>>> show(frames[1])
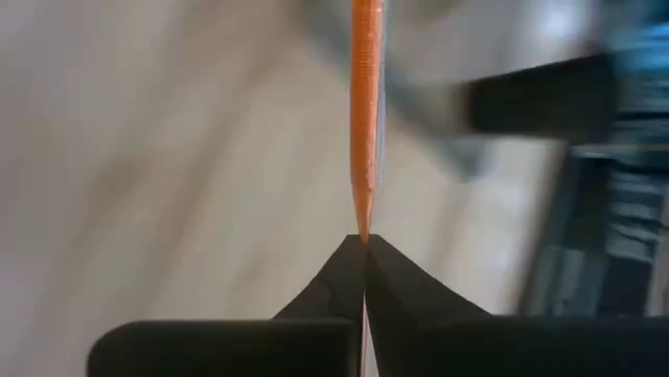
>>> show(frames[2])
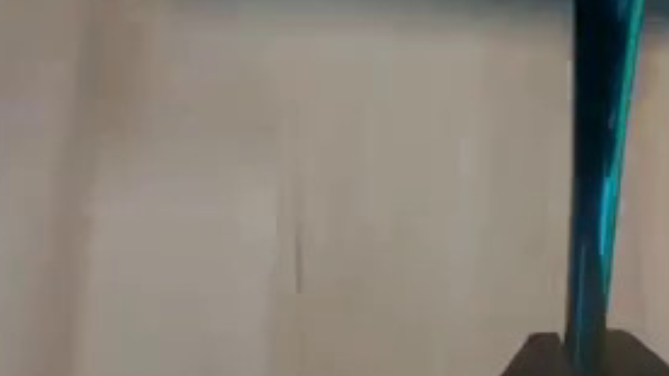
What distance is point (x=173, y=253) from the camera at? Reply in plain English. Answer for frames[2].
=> About 189 millimeters.
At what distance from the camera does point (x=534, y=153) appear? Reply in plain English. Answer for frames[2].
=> It's 192 millimeters away.
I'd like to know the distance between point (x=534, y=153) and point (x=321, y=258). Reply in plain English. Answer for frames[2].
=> Just about 58 millimeters.
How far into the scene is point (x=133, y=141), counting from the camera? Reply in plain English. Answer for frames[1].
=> I'd estimate 157 millimeters.
